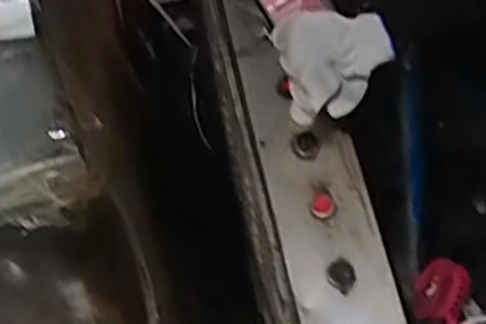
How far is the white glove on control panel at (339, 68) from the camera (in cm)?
82.5
